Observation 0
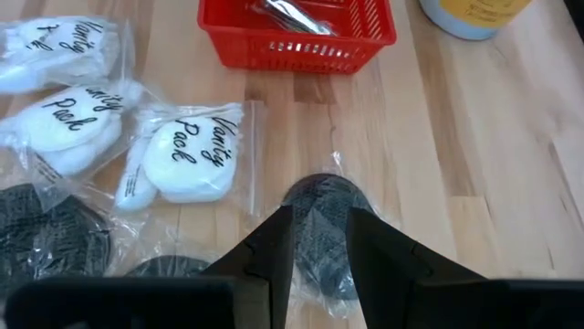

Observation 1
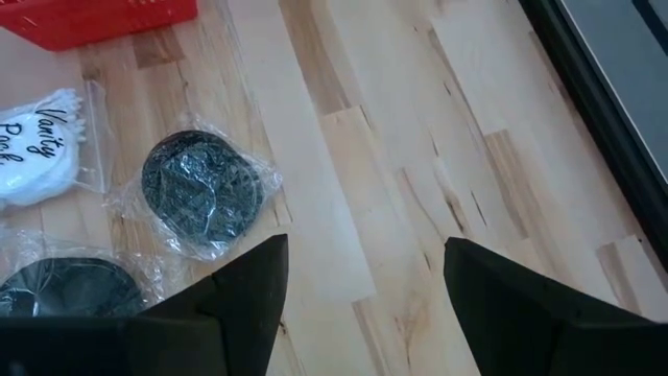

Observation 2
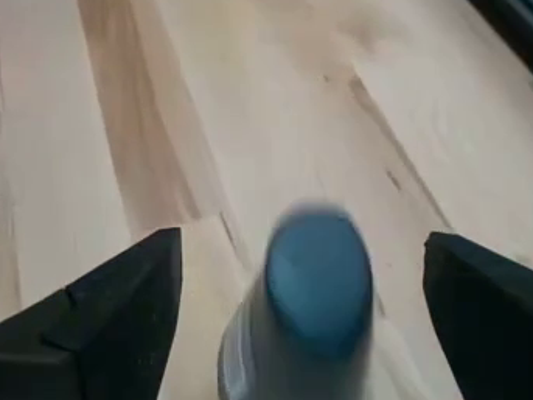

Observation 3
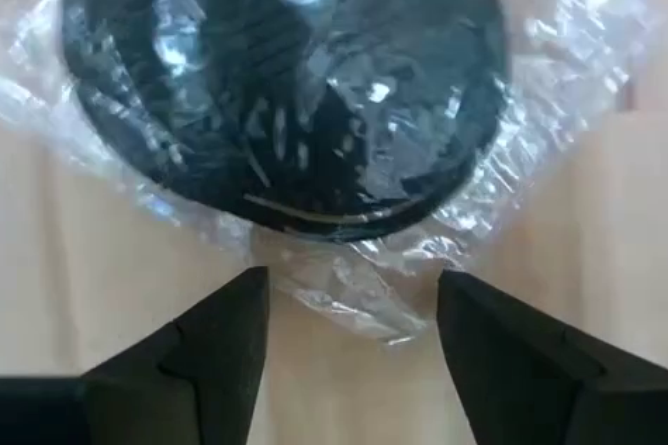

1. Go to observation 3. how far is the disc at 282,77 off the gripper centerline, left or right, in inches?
Left 0.6 inches.
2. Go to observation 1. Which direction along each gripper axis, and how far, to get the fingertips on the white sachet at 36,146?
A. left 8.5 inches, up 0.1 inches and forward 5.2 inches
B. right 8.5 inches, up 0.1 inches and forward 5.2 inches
A
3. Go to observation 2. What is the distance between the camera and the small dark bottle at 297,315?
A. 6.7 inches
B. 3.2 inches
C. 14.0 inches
B
